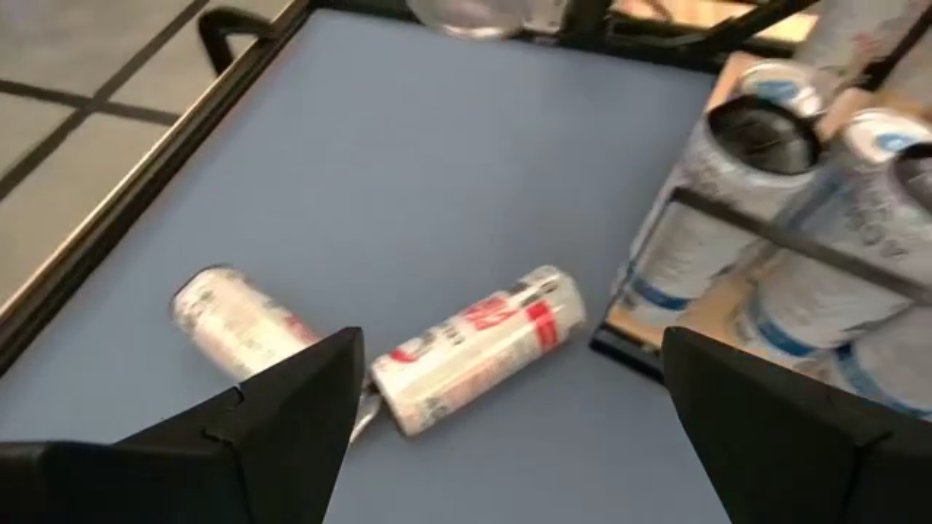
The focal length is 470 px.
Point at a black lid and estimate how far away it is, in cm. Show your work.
Location: (762, 133)
Edges: (713, 109), (816, 161)
Apparent size = sqrt((816 - 713)**2 + (161 - 109)**2) = 115 px
Actual size ~ 5.2 cm
Depth = focal length * actual size / apparent size = 470 * 5.2 / 115 = 21.3 cm
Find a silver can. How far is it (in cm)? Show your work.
Location: (243, 329)
Edges: (208, 356), (266, 297)
Apparent size = sqrt((266 - 208)**2 + (356 - 297)**2) = 83 px
Actual size ~ 5.5 cm
Depth = focal length * actual size / apparent size = 470 * 5.5 / 83 = 31.1 cm
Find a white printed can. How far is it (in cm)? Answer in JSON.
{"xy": [878, 368], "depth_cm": 26.0}
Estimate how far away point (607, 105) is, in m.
0.557
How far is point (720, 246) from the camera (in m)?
0.249
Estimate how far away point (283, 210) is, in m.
0.445
